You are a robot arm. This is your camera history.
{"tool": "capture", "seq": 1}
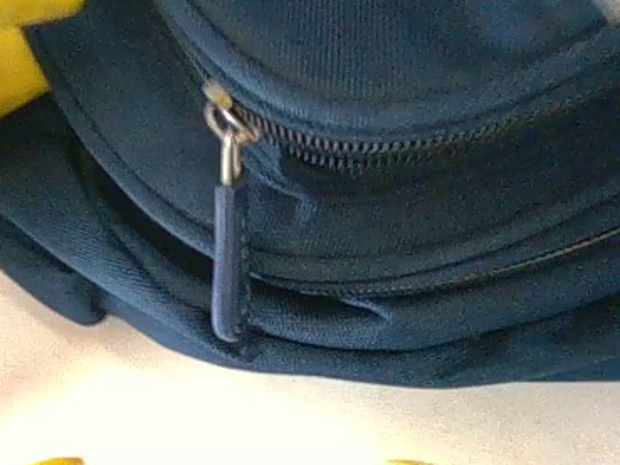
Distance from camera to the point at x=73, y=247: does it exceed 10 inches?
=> No.
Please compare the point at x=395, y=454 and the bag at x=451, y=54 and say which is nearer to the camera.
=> The bag at x=451, y=54.
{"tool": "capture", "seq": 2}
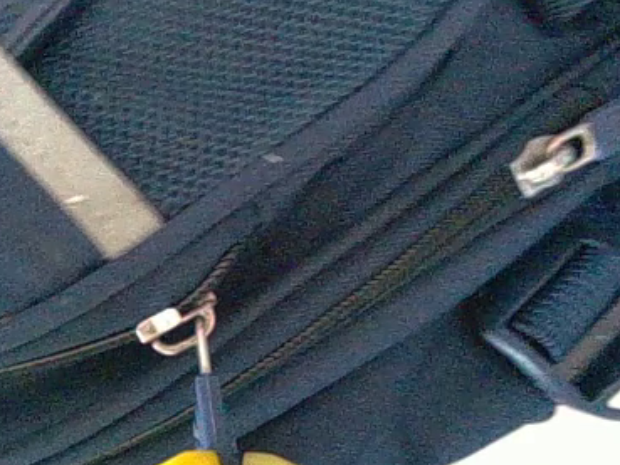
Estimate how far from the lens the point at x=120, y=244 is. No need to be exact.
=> About 4 inches.
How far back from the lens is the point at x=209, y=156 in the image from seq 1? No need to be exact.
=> About 6 inches.
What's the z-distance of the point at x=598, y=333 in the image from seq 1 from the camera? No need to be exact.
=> About 5 inches.
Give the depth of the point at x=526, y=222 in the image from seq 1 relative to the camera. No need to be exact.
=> About 5 inches.
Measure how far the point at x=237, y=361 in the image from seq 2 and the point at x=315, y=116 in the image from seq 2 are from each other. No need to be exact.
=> About 2 inches.
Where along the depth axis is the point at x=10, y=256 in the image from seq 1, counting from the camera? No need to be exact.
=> About 7 inches.
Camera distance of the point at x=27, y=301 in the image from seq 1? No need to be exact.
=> About 9 inches.
